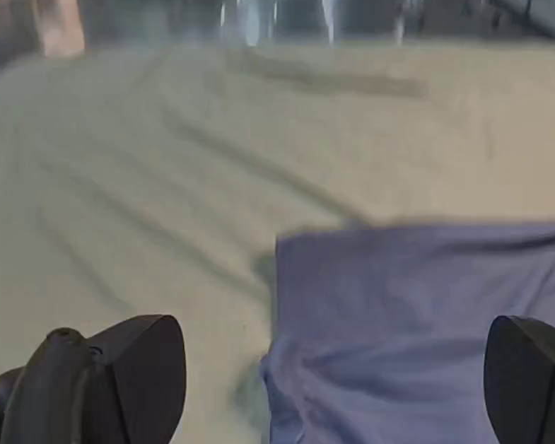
Q1. How far does the spot at pixel (226, 243) lie from the point of view of this shot? Report lengths in centimetres. Round it. Digits only.
A1. 43

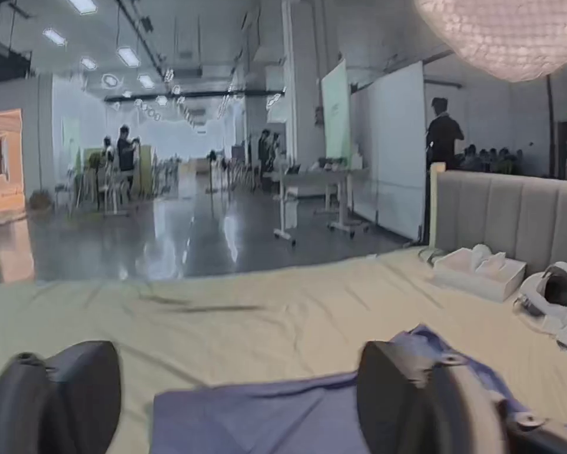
Q2. How far does the spot at pixel (82, 237) lie from the point of view of this shot? Report lengths in centimetres. Round it. Digits only.
A2. 394

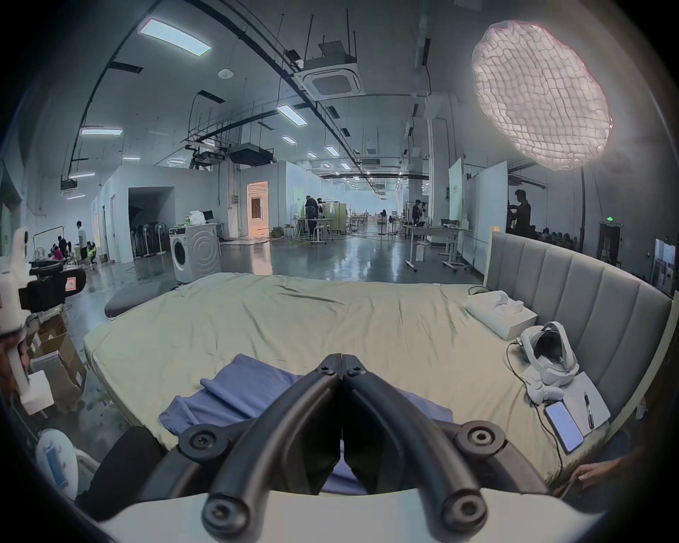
Q3. How far does the spot at pixel (234, 283) lie from the point of view of this shot? Report lengths in centimetres. Round it. Digits only.
A3. 116

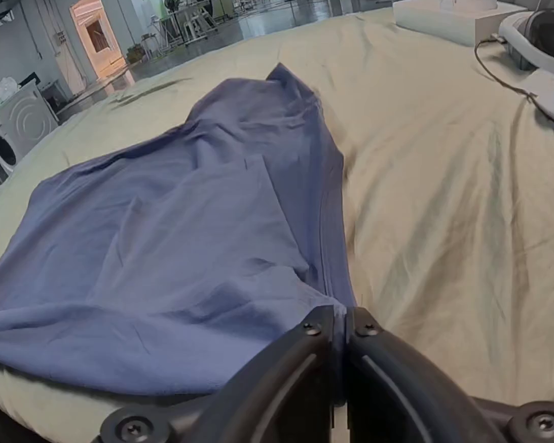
Q4. How far does the spot at pixel (489, 91) lie from the point of view of this shot? Report lengths in centimetres. Round it. Digits only.
A4. 28

